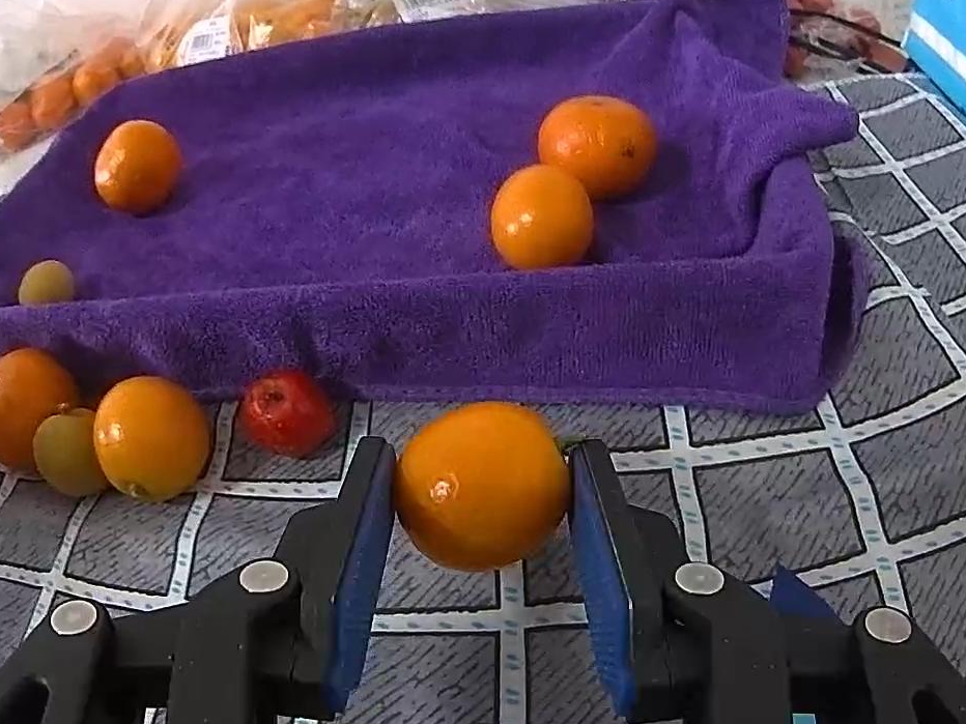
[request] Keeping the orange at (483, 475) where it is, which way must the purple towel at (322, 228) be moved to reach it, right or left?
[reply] right
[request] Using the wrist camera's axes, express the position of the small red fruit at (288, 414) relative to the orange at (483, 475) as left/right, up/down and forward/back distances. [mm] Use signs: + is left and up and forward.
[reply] [49, 0, 50]
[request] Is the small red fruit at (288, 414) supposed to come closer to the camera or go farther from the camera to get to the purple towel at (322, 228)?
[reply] farther
